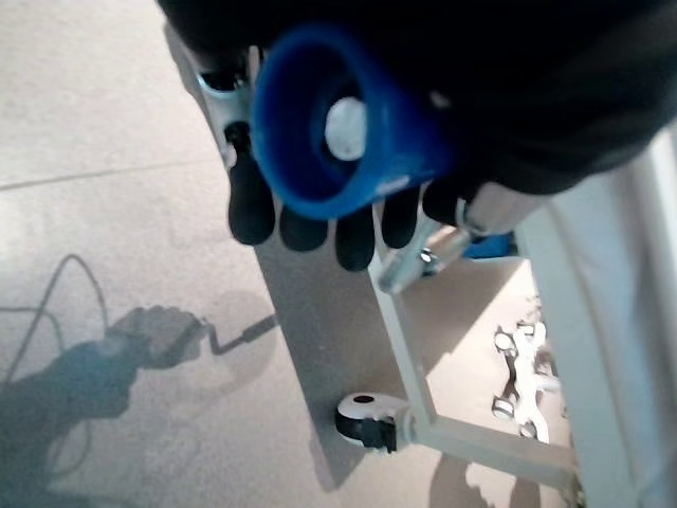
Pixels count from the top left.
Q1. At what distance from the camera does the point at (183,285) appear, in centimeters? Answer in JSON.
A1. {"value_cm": 49.9}

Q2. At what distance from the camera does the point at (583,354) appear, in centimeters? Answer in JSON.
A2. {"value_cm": 25.1}

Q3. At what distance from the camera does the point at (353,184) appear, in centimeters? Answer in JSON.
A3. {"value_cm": 7.3}

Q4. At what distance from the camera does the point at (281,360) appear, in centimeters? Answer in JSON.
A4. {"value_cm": 59.1}

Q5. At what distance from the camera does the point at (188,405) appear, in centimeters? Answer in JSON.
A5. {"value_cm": 48.7}

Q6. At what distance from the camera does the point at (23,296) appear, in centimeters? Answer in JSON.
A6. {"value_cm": 38.1}

